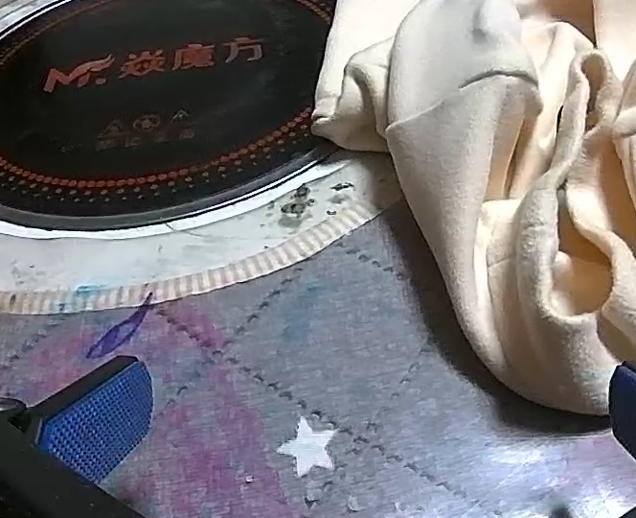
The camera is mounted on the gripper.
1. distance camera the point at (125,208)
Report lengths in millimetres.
262
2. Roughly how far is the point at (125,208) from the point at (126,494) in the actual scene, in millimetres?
119
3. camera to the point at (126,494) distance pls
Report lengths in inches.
7.0
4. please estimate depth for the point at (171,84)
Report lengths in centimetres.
32.3
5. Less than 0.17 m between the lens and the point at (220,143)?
no
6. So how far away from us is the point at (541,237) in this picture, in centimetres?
17.6
